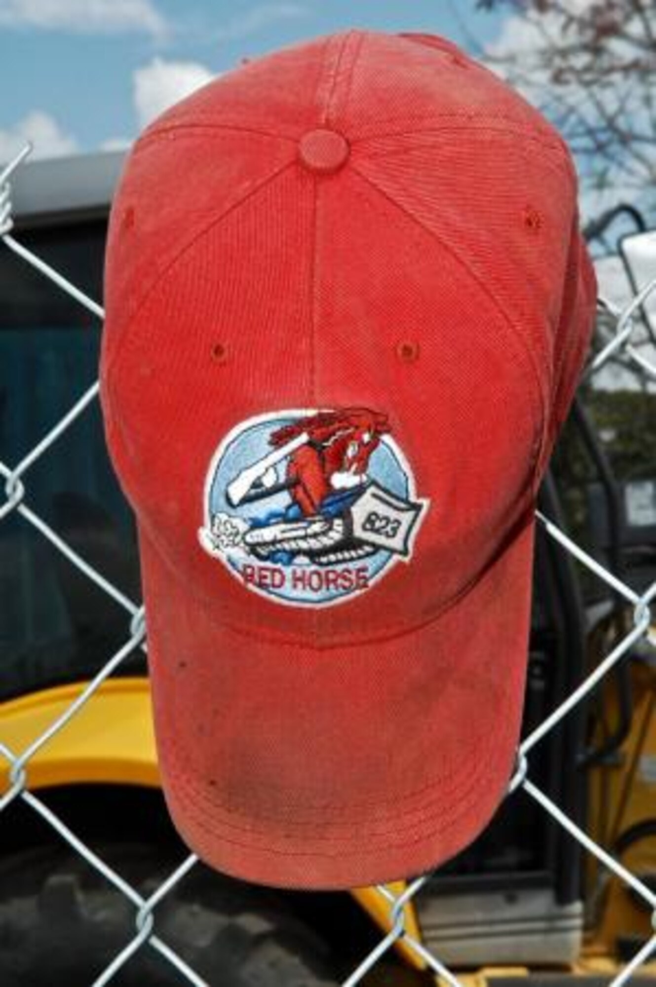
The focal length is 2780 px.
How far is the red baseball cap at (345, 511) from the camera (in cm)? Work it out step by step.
Opposite edges: (345, 32), (345, 889)
Actual size ≈ 28.4 cm
Size in pixels = 889 − 32 = 857 px
Depth = focal length × actual size ÷ size in pixels = 2780 × 28.4 ÷ 857 = 92.1 cm
